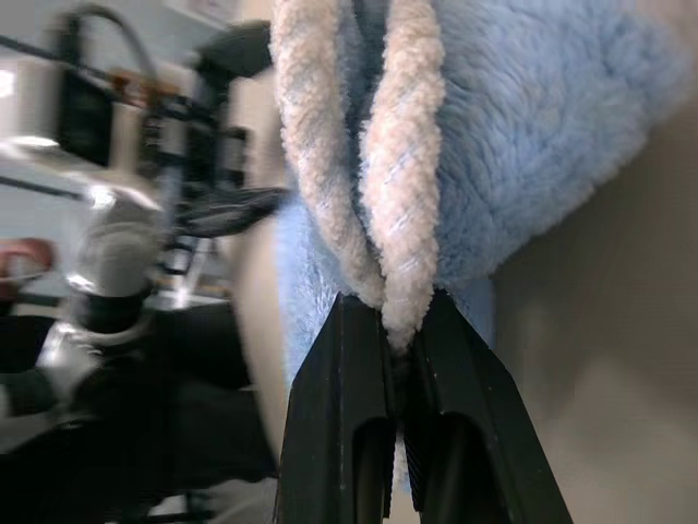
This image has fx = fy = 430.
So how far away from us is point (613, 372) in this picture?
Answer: 9.0 centimeters.
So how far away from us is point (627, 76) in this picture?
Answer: 6.6 centimeters.
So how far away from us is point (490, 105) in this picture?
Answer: 6.9 centimeters.
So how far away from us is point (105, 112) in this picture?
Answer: 21.6 centimeters.
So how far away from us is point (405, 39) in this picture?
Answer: 6.4 centimeters.
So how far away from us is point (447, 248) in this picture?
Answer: 7.6 centimeters.
